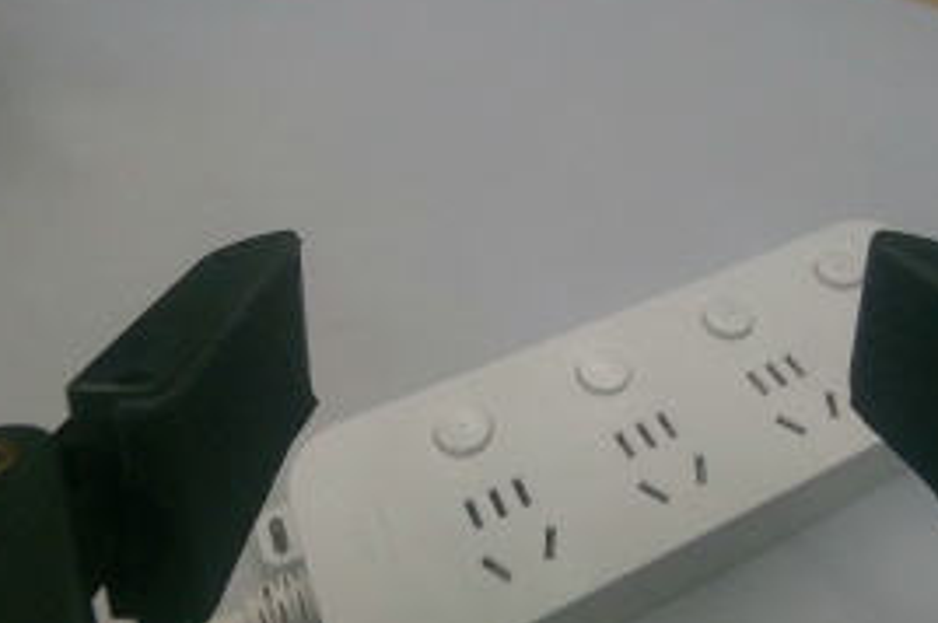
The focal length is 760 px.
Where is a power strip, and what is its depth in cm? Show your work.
Pixel: (540, 495)
Endpoints: (565, 338), (669, 598)
Span in the image = sqrt((669 - 565)^2 + (598 - 338)^2) = 280 px
Real span: about 7.1 cm
Distance from the camera = focal length * real span / span in the image = 760 * 7.1 / 280 = 19.3 cm
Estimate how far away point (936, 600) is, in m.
0.196
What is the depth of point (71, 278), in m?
0.284
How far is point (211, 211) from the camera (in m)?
0.309
